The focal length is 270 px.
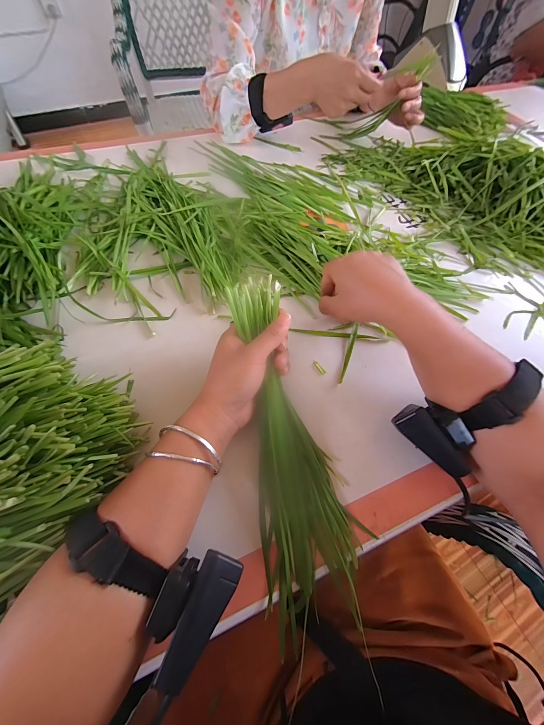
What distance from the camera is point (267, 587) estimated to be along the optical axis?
0.229 m

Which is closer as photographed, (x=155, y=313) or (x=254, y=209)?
(x=155, y=313)

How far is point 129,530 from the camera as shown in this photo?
0.602 feet

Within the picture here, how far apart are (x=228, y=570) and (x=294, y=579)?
0.074m

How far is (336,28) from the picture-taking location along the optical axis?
58.2cm

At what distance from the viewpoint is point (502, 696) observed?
0.333 metres

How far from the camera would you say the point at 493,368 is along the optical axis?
0.236m

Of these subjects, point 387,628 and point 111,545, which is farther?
point 387,628

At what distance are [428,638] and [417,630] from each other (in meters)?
0.013

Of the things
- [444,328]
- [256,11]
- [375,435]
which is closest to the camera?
[444,328]

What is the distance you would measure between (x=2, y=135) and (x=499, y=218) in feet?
7.641

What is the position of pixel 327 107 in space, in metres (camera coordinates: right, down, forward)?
(0.095, -0.439, 0.473)

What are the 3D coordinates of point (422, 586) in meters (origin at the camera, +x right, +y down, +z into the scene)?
(0.207, 0.309, 0.378)

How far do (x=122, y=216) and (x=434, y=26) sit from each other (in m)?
1.996

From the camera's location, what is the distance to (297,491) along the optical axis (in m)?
0.261

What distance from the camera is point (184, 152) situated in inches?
21.08

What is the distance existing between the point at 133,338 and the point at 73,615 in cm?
25.3

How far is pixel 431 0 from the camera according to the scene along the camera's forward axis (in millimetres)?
1314

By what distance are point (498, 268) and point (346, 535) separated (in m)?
0.437

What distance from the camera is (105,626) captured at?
15.8 cm

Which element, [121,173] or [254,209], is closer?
[254,209]

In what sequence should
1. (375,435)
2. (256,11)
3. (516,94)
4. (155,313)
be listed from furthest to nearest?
(516,94) → (256,11) → (155,313) → (375,435)

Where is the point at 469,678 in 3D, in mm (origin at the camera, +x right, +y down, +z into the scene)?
(238, 382, 331)
